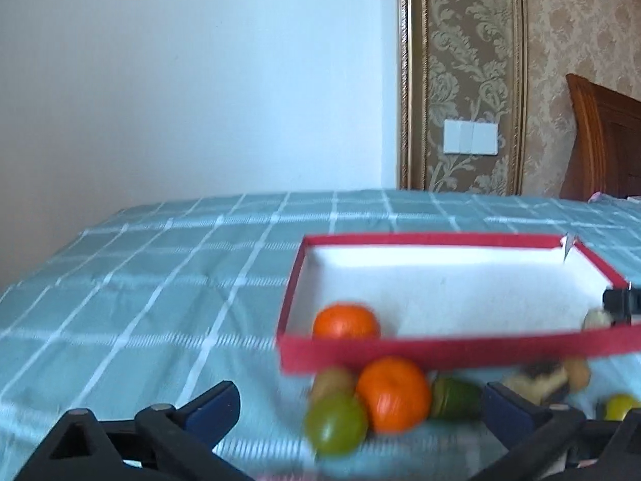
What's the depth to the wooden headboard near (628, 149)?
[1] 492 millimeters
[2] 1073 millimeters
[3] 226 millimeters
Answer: 2
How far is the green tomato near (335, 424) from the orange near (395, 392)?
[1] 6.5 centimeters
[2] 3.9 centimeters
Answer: 2
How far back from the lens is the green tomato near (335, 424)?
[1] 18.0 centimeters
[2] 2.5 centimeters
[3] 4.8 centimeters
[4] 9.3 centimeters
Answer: 1
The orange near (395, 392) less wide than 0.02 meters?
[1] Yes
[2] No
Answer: 2
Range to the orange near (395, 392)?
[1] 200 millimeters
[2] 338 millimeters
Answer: 1
